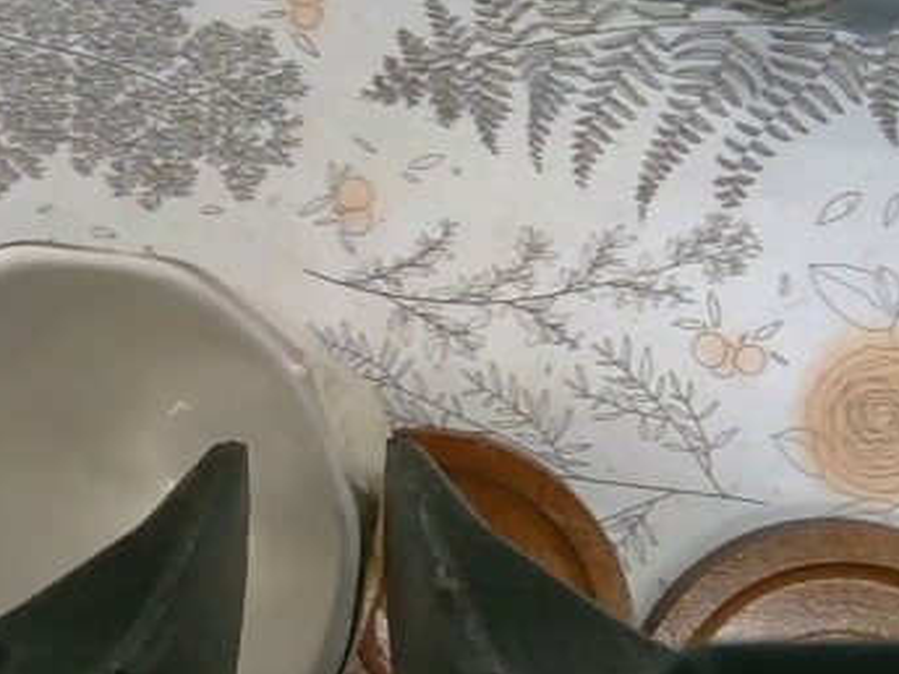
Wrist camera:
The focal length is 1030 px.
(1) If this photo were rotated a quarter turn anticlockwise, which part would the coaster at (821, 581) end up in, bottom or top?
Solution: top
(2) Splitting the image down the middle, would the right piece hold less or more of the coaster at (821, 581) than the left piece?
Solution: more
